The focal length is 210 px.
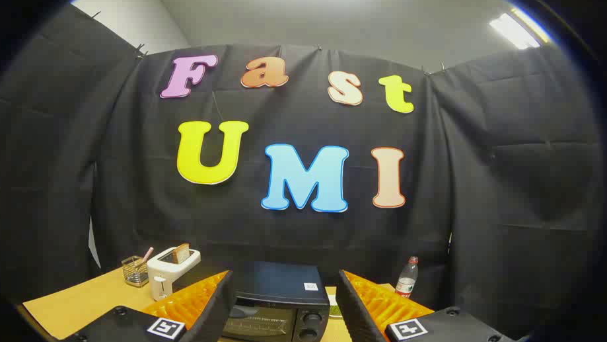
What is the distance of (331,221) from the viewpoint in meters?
0.825

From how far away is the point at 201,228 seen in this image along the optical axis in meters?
0.737

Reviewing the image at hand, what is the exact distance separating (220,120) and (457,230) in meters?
1.202

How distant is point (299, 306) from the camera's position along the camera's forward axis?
322 mm

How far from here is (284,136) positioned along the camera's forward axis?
864mm

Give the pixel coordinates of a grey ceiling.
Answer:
[339,10]

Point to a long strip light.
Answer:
(514,30)

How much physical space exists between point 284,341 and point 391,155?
893 mm

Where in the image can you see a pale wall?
[131,10]

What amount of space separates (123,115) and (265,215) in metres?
0.907

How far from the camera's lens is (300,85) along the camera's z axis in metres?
0.925

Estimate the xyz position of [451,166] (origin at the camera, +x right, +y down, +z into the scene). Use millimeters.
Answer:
(741, -42, 874)

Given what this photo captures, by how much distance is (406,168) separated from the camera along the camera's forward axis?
904 millimetres

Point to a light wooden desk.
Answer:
(68,307)

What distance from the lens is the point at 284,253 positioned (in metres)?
0.772

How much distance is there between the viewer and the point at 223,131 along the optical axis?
825 millimetres

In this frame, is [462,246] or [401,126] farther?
[401,126]

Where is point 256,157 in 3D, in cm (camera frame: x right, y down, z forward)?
(-18.5, -6.5, 83.1)

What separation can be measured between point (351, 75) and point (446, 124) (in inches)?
23.12

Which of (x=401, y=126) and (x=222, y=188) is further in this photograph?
(x=401, y=126)
